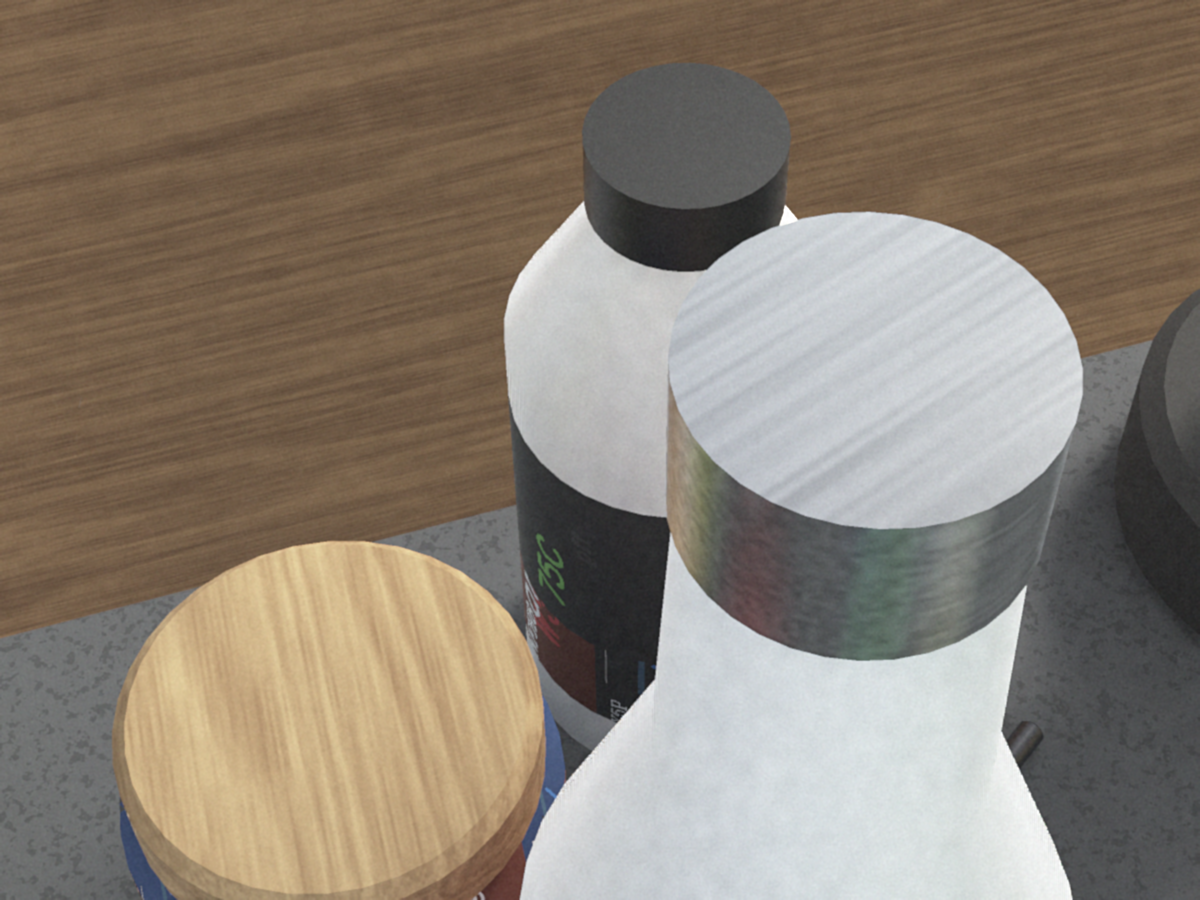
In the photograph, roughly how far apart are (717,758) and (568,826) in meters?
0.044

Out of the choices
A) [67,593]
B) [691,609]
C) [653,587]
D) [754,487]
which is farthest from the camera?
[67,593]

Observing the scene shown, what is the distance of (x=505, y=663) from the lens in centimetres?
28.1

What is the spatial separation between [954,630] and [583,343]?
0.165 m

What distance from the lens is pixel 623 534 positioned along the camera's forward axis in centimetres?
33.5

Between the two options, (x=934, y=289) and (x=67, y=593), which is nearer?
(x=934, y=289)

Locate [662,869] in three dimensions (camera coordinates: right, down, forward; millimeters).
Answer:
(6, 39, 195)

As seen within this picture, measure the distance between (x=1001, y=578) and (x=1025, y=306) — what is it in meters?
0.020

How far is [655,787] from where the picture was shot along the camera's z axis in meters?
0.194

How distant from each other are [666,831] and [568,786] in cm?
3.7

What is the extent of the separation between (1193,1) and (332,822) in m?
0.696

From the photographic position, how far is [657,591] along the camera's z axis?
1.135ft

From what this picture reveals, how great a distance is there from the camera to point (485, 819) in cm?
26.7

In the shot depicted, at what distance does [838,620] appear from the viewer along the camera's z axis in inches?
6.05

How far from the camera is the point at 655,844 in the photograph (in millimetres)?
195

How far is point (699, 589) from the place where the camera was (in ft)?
0.538

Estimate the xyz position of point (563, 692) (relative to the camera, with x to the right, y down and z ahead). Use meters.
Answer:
(-0.007, 0.045, 0.388)

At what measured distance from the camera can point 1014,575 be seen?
156mm

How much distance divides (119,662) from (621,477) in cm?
13.5

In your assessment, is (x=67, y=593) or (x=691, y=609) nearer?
(x=691, y=609)

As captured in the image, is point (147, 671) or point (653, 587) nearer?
point (147, 671)

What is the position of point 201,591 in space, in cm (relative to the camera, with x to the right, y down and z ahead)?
(-5.5, 1.9, 28.9)

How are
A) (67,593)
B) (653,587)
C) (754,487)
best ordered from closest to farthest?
(754,487) → (653,587) → (67,593)
